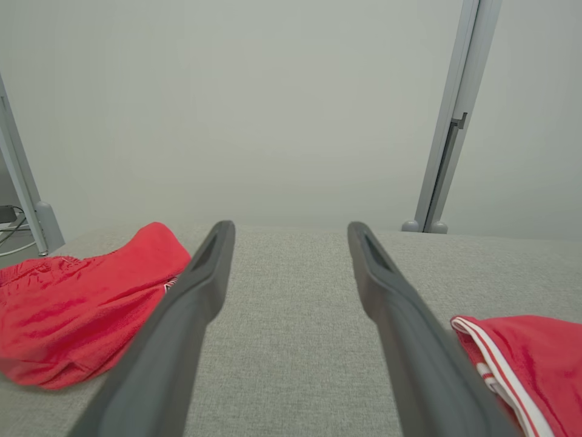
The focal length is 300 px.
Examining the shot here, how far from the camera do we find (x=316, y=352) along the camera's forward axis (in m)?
0.249

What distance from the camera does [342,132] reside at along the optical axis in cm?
64.9

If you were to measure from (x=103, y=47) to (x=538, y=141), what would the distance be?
950 millimetres

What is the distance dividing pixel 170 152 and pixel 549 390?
74.2 cm

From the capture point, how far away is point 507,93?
0.578 meters

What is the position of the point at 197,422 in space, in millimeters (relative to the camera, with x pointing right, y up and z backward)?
(-63, -139, -204)

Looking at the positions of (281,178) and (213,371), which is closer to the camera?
(213,371)

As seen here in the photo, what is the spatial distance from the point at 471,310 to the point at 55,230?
1.023m

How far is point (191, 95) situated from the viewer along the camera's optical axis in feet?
2.098

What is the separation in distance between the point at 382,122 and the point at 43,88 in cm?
76.3

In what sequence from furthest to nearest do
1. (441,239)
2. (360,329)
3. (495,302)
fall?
(441,239), (495,302), (360,329)

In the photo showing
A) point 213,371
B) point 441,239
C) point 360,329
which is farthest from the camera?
point 441,239

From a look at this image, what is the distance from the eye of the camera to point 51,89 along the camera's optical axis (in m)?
0.657

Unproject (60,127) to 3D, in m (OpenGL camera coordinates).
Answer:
(-0.548, 0.217, -0.701)

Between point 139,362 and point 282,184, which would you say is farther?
point 282,184

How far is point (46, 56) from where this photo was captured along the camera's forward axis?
0.622m

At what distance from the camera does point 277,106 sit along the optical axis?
63.5 cm

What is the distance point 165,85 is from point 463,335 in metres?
0.685

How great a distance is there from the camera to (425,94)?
59.6cm

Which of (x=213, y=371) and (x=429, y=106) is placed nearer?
(x=213, y=371)

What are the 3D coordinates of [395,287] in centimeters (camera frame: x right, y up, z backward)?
(2.6, -1.7, -7.5)

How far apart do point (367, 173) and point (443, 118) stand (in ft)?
0.649

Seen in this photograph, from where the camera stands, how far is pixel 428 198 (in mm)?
709
